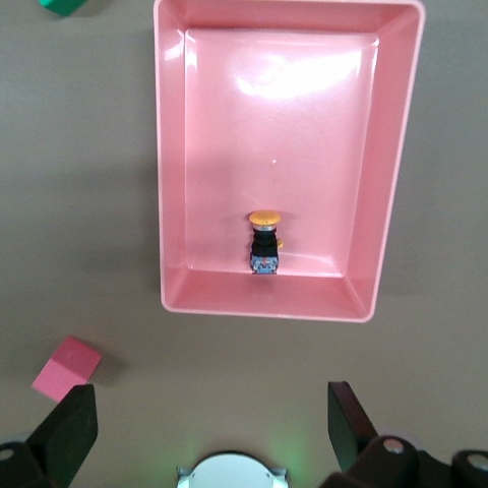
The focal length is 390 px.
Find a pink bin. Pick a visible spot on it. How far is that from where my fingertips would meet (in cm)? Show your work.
Where the fingertips would meet: pixel (212, 388), depth ~ 16.4 cm
Pink bin: pixel (284, 96), depth ~ 45.9 cm
Ahead = object depth - fingertip depth = 45.9 - 16.4 = 29.5 cm
Right of the fingertips ~ 6.5 cm
Down from the fingertips ~ -23.5 cm
Straight-line distance = sqrt(ahead**2 + right**2 + down**2) = sqrt(29.5**2 + 6.5**2 + (-23.5)**2) = 38.3 cm
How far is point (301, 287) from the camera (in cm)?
50.8
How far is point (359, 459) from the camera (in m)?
0.10
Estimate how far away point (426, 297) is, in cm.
53.7
